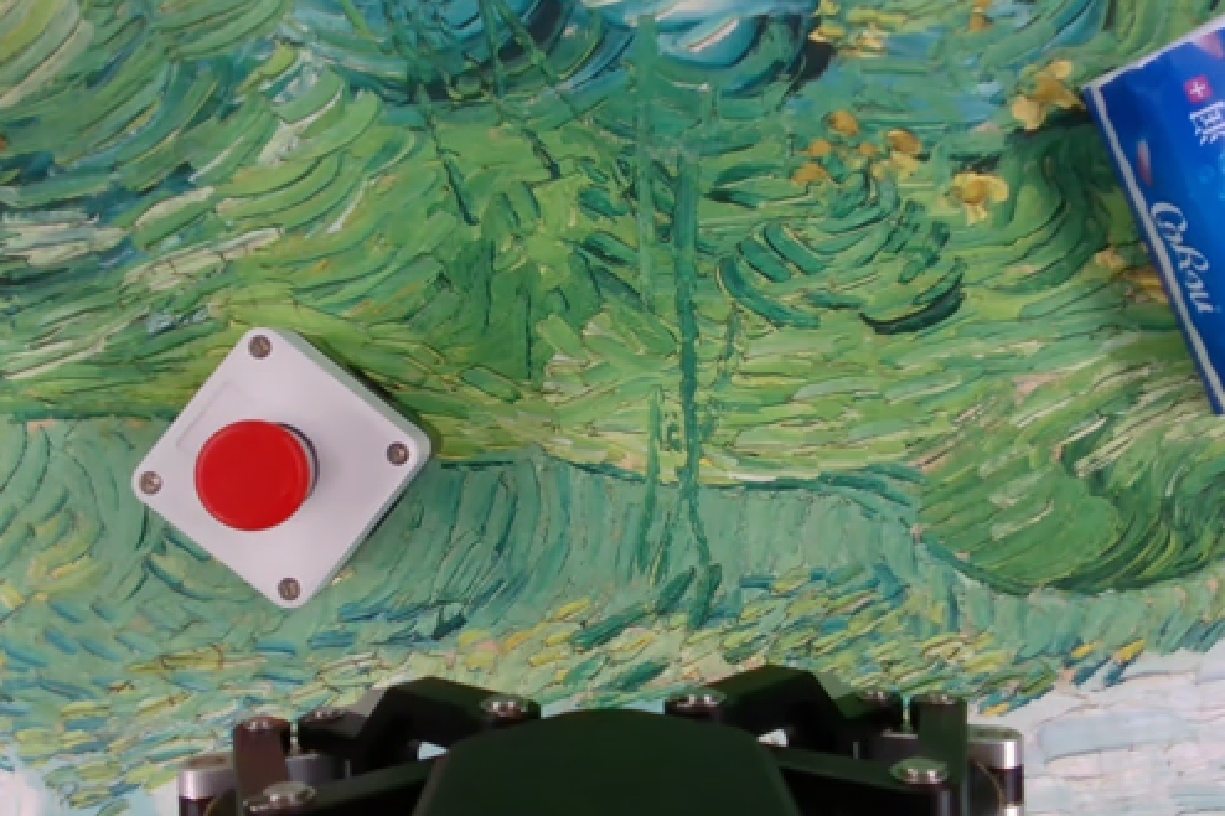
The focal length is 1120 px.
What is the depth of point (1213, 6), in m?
0.447
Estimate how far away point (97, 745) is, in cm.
44.8
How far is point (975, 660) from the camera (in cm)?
45.3
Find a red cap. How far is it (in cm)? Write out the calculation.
Pixel: (256, 457)
Opposite edges: (197, 474), (313, 474)
Span in the image = 313 - 197 = 116 px
Actual span ≈ 3.5 cm
Depth = focal length · actual span / span in the image = 1120 · 3.5 / 116 = 33.8 cm
